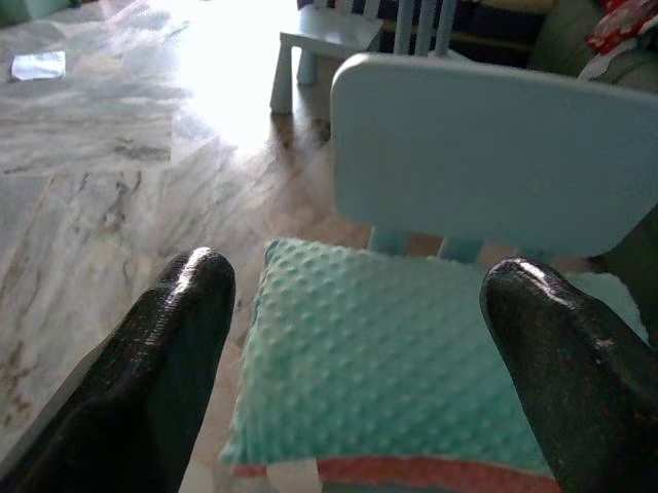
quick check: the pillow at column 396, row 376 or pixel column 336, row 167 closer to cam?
The pillow at column 396, row 376.

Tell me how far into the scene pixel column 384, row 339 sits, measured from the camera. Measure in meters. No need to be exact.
Roughly 0.40 m.

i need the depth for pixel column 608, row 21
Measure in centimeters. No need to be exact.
Roughly 115 cm.

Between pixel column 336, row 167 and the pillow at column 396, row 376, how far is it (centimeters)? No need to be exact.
Roughly 23 cm.

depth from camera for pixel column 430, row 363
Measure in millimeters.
Roughly 388 mm.

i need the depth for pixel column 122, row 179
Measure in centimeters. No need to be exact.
Roughly 121 cm.

